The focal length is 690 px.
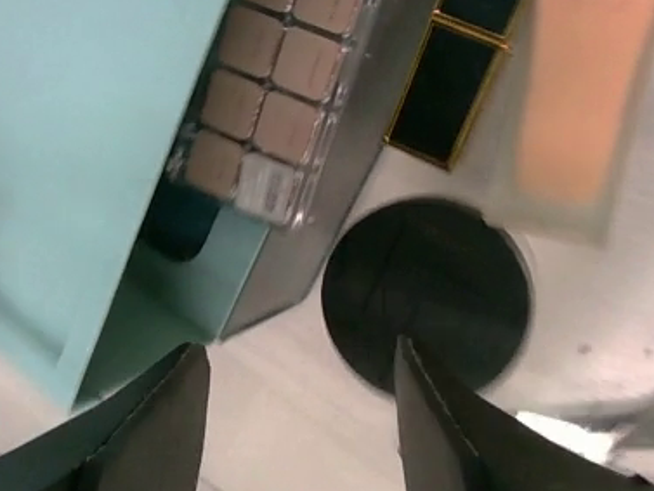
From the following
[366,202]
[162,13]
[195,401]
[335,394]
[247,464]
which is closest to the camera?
[195,401]

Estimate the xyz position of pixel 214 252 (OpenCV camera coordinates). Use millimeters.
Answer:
(-42, 3, 256)

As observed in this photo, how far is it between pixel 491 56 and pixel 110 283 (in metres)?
0.118

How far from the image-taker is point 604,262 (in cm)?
28.1

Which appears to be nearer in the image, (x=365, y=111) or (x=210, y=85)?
(x=210, y=85)

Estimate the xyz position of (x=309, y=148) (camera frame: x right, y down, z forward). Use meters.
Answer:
(-0.006, -0.031, 0.221)

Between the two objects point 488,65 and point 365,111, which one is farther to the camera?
point 365,111

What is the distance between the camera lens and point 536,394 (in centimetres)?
30.1

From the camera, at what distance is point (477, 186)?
19.3cm

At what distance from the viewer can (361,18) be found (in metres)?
0.214

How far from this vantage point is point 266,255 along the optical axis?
0.259m

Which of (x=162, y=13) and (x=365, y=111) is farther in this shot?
(x=365, y=111)

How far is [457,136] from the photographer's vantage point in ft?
0.627

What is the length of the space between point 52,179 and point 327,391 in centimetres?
19.7

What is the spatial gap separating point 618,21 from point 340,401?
23.1cm

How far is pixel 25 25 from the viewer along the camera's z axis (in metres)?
0.186

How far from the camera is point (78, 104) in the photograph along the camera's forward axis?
0.181 metres

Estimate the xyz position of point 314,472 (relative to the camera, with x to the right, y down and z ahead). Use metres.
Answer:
(-0.006, 0.120, 0.357)

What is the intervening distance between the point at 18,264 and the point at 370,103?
0.465 feet

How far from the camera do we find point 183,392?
0.388ft

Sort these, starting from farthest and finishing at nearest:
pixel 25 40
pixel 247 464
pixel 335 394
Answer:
pixel 247 464, pixel 335 394, pixel 25 40

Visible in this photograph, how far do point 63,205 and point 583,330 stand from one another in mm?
212

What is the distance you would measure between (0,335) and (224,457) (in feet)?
0.670
